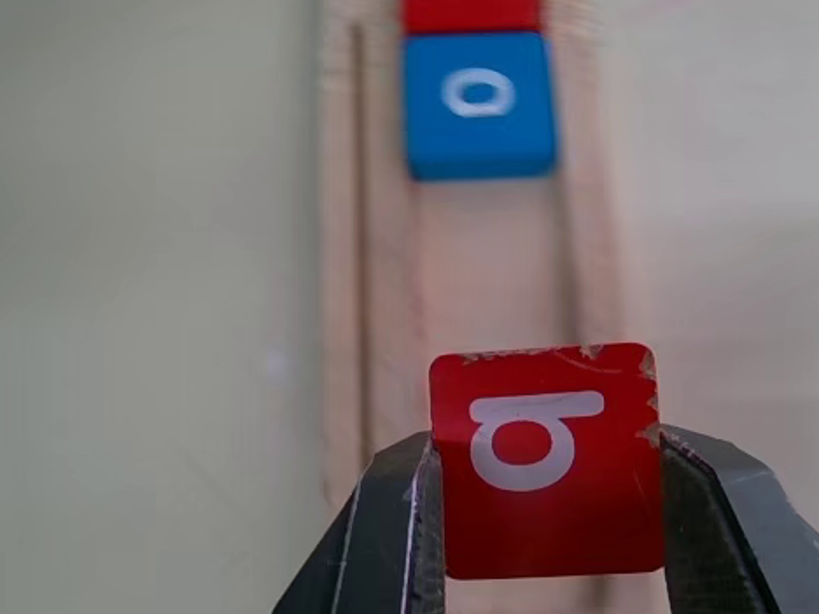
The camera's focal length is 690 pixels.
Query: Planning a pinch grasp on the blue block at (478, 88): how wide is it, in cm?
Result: 3.0 cm
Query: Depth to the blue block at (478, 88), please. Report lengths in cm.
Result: 14.1 cm
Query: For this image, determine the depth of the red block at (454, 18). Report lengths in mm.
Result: 145 mm
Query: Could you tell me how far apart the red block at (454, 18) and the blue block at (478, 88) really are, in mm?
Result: 18 mm
